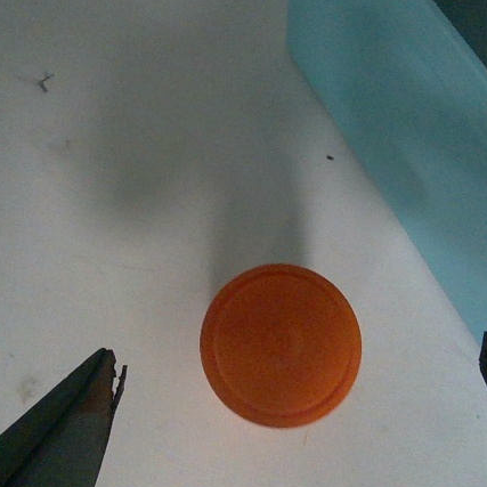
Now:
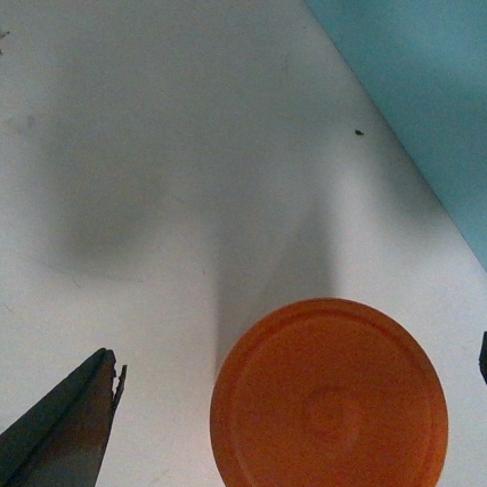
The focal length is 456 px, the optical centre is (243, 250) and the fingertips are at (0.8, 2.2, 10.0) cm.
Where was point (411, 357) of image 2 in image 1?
[338, 304]
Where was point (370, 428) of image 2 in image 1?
[307, 350]
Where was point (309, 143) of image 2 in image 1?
[291, 163]
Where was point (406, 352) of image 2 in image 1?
[335, 301]
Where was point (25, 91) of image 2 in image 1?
[65, 120]
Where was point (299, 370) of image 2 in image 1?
[262, 310]
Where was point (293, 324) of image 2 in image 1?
[259, 280]
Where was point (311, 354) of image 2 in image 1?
[271, 300]
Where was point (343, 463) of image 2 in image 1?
[288, 371]
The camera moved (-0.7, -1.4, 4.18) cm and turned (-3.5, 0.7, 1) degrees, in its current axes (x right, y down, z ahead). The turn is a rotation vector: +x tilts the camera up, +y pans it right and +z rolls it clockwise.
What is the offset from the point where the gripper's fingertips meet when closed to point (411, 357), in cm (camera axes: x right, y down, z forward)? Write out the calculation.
Same point in image 1: (338, 304)
Lens distortion: small
With the camera's turn undone = (338, 304) rotated by (3.5, -0.7, -1) degrees = (332, 274)
Parallax in y = 274 - 357 = -83 px
Pixels from centre = 274 - 250 = 24 px
Depth = (focal length * move down - pixels from centre * move ahead) / parallax = (456 * (-1.4) - 24 * 4.18) / (-83) = (-638.4 - 100.32) / (-83) = -738.72 / (-83) = 8.9 cm
Right of the camera = (x - centre x) * depth / focal length = (411 - 243) * 8.9 / 456 = 3.3 cm
Down from the camera = (y - centre y) * depth / focal length = (357 - 250) * 8.9 / 456 = 2.1 cm
From the fingertips = (right, down, depth) - fingertips = (3.3, 2.1, 8.9) - (0.8, 2.2, 10.0) = (2.5, -0.1, -1.1) cm
Is that point where the fingertips would close? maybe
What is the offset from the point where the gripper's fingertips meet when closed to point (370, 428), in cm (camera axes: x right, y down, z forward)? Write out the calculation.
Same point in image 1: (307, 350)
Lens distortion: small
With the camera's turn undone = (307, 350) rotated by (3.5, -0.7, -1) degrees = (302, 320)
Parallax in y = 320 - 428 = -108 px
Pixels from centre = 320 - 250 = 70 px
Depth = (focal length * move down - pixels from centre * move ahead) / parallax = (456 * (-1.4) - 70 * 4.18) / (-108) = (-638.4 - 292.6) / (-108) = -931 / (-108) = 8.6 cm
Right of the camera = (x - centre x) * depth / focal length = (370 - 243) * 8.6 / 456 = 2.4 cm
Down from the camera = (y - centre y) * depth / focal length = (428 - 250) * 8.6 / 456 = 3.4 cm
From the fingertips = (right, down, depth) - fingertips = (2.4, 3.4, 8.6) - (0.8, 2.2, 10.0) = (1.6, 1.2, -1.4) cm
Is that point where the fingertips would close? yes
